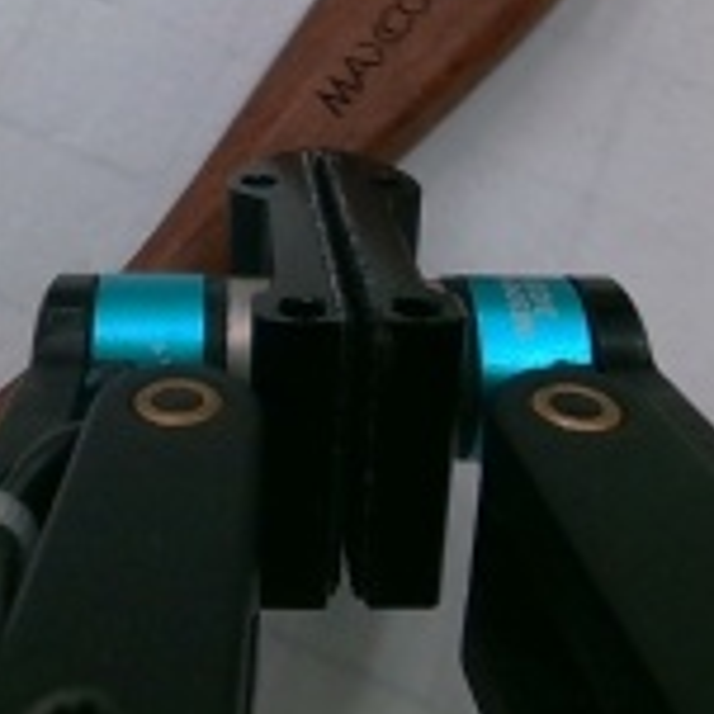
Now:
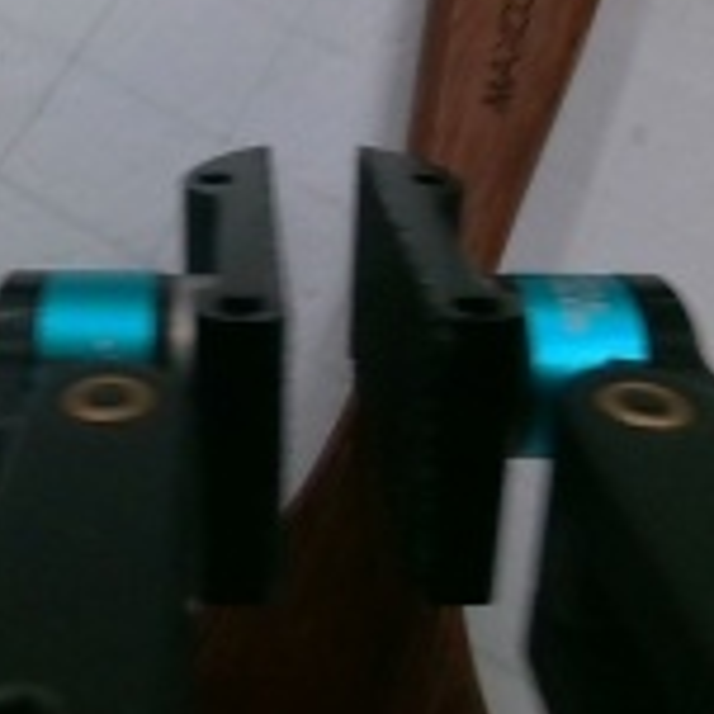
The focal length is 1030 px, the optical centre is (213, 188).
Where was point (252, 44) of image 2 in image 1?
[11, 1]
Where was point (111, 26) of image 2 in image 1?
out of view
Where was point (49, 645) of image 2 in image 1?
on the gripper
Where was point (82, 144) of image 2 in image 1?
out of view
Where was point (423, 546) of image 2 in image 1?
on the gripper
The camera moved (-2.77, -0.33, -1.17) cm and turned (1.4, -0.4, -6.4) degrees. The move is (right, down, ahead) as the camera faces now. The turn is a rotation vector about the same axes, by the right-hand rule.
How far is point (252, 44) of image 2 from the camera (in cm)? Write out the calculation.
Match in image 1: (11, 1)
Lens distortion: small
Corrected for the turn = (11, 1) rotated by (-1.4, 0.4, 6.4) degrees = (40, 6)
Shift in x = 40 − 252 = -212 px
Pixels from centre = 40 − 213 = -173 px
Depth = (focal length × move right − pixels from centre × move ahead) / shift = (1030 × (-2.77) − (-173) × (-1.17)) / (-212) = (-2853.1 − 202.41) / (-212) = -3055.51 / (-212) = 14.4 cm
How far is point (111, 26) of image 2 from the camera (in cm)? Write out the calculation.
Match in image 1: out of view, so can't triangulate
Depth by eye ≈ 14.3 cm
